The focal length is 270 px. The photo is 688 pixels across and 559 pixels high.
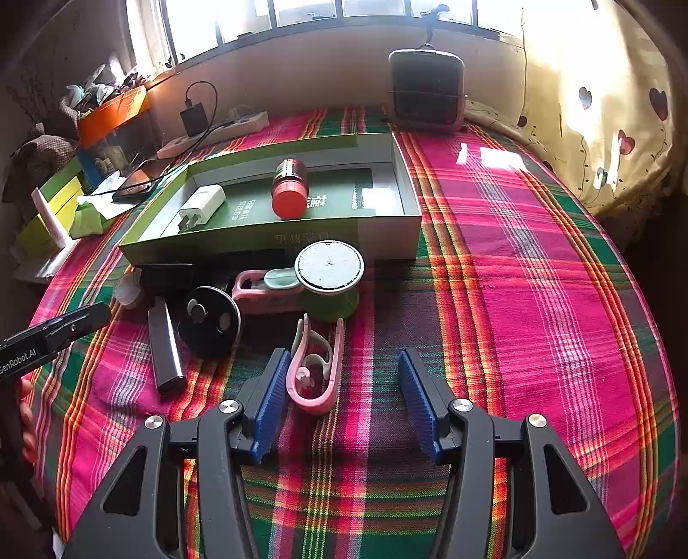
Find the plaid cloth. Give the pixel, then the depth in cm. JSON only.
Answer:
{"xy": [494, 280], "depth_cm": 15.2}

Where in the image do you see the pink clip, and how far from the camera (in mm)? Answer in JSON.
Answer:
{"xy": [316, 369], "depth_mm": 126}

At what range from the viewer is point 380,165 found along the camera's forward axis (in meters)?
0.254

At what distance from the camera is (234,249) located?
6.59 inches

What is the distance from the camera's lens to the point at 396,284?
0.158 metres

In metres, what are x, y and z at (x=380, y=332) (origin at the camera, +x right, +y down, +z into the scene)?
(0.021, 0.023, 0.140)

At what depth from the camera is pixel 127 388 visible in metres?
0.123

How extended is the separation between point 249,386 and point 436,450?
6.7 cm

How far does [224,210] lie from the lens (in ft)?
0.768

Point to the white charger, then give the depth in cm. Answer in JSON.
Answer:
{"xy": [201, 207], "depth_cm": 21.2}

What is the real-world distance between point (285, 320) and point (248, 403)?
76 mm

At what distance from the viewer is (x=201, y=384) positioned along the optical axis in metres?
0.127

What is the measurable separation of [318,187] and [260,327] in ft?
0.488

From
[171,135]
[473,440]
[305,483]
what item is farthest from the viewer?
[171,135]

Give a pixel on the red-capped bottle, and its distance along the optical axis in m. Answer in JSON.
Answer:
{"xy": [290, 186], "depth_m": 0.183}

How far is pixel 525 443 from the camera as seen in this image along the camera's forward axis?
0.178 feet

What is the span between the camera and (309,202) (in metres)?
0.222

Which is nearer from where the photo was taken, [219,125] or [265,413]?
[265,413]

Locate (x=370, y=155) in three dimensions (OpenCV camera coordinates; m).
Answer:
(0.030, -0.139, 0.251)

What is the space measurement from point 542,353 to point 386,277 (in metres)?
0.108

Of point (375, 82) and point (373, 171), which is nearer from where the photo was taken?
point (373, 171)
